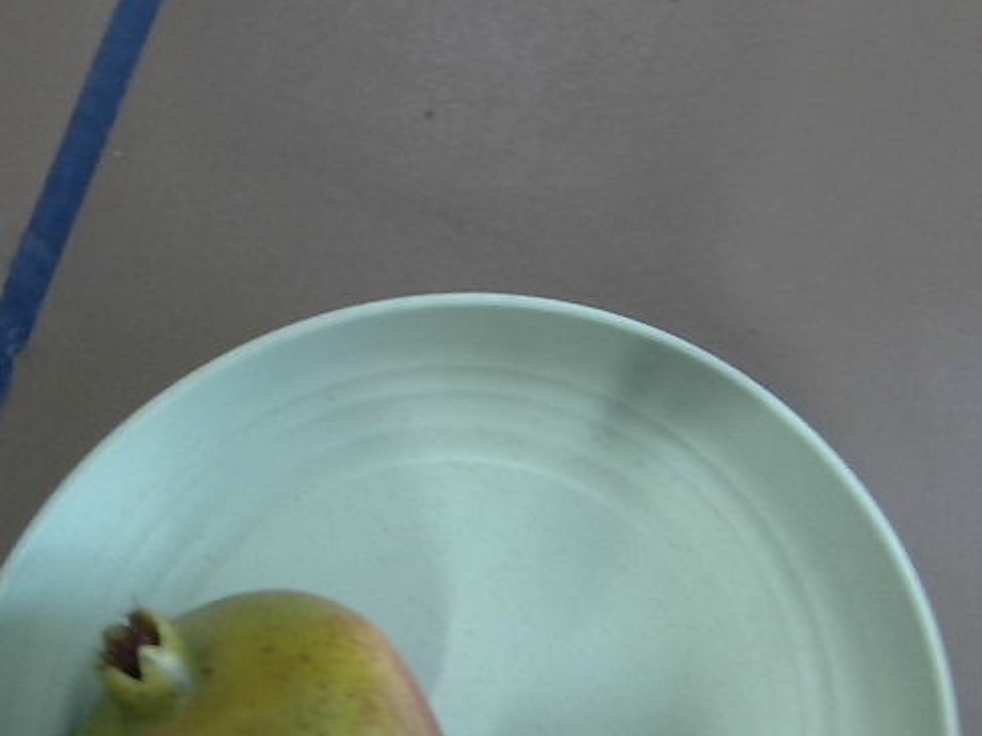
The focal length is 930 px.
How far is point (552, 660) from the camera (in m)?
0.23
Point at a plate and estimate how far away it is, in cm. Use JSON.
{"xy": [649, 603], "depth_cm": 23.1}
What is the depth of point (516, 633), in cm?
22.9
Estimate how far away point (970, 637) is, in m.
0.24
